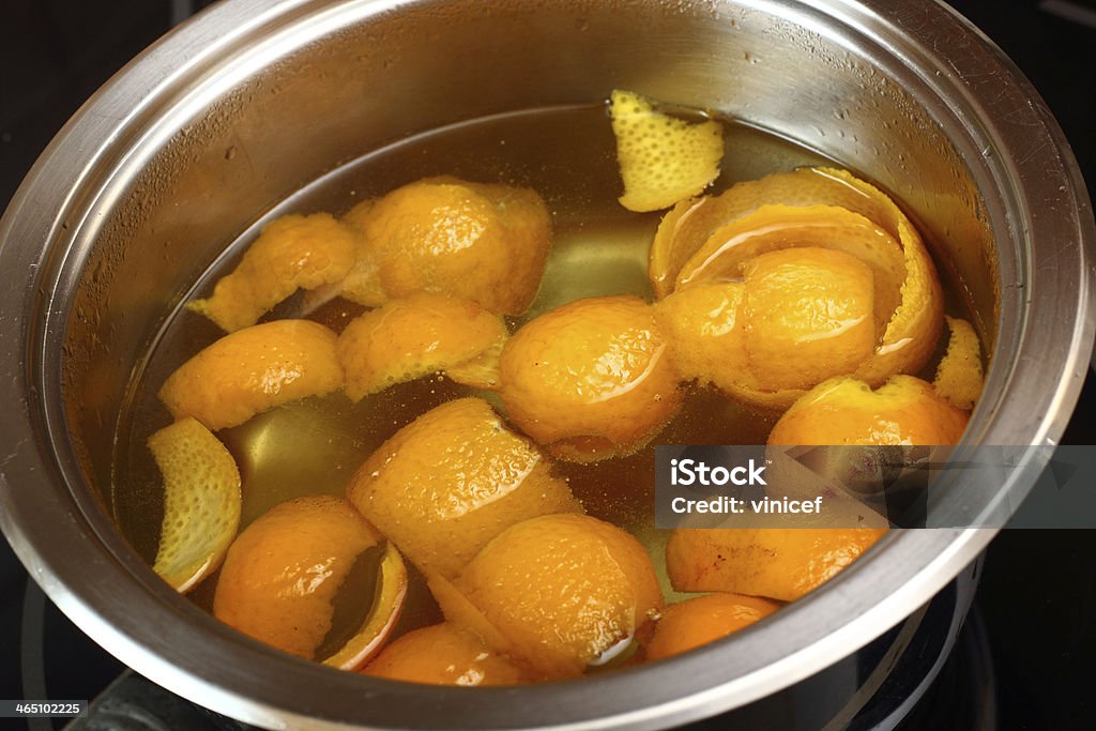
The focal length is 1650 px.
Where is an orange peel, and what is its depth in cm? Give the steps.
Location: (820, 227)
Edge pixels: (669, 214), (941, 302)
Apparent size = √((941 − 669)² + (302 − 214)²) = 286 px
True size ≈ 7.0 cm
Depth = focal length × true size / apparent size = 1650 × 7.0 / 286 = 40.4 cm
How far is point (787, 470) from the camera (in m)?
0.364
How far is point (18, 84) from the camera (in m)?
0.497
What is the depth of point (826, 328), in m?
0.374
